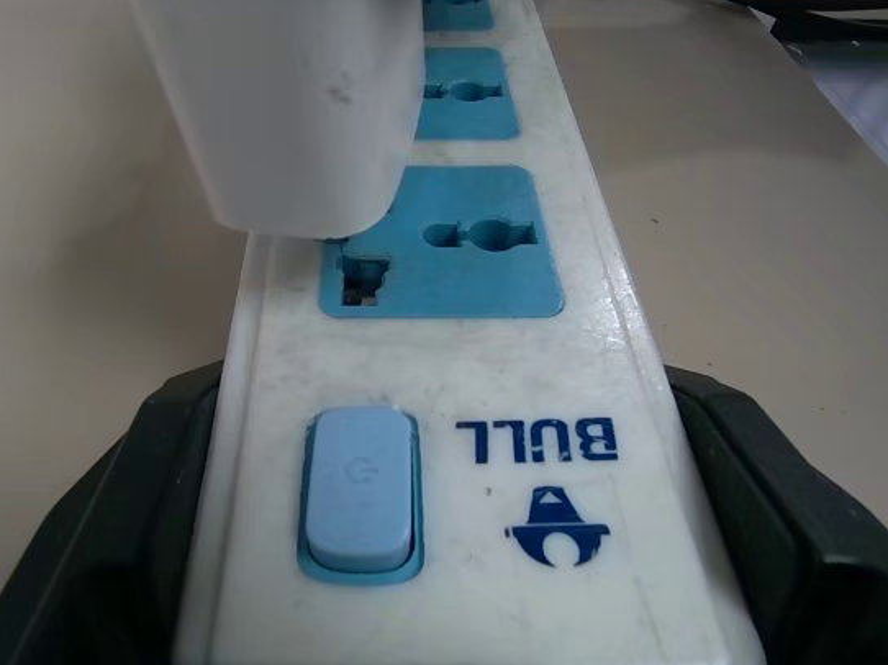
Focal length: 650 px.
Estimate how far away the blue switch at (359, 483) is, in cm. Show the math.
Actual size ≈ 1.8 cm
Endpoints: (359, 407), (359, 582)
Apparent size = 582 - 407 = 175 px
Distance from the camera = focal length × actual size / apparent size = 650 × 1.8 / 175 = 6.7 cm
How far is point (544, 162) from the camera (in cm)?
10.0
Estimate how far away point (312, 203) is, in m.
0.07
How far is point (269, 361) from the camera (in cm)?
7.7
